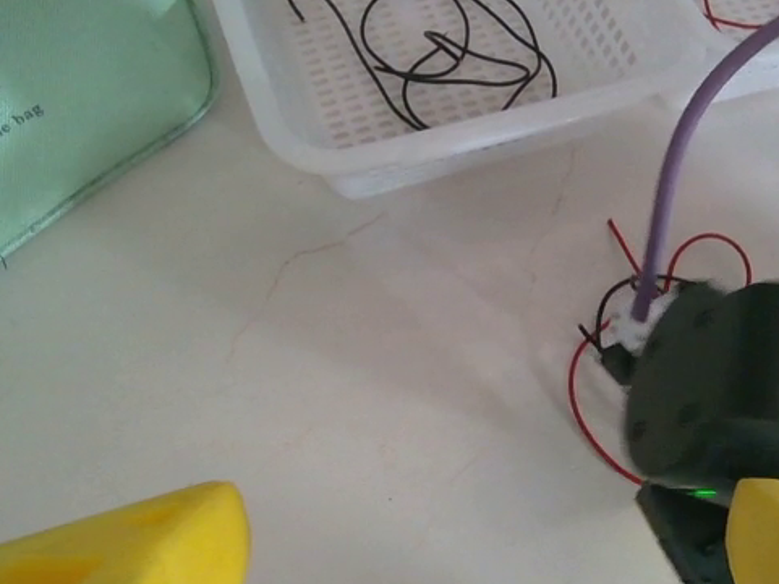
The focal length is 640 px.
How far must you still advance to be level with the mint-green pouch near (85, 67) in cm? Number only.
26.5
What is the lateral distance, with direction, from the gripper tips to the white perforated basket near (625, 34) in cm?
9.5 to the right
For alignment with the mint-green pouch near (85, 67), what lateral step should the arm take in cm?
20.3 to the left
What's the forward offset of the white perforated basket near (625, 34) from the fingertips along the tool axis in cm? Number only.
38.2
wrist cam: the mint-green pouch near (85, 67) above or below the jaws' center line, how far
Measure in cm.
2.9 up
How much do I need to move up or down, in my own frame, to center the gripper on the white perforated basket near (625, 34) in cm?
3.5 up
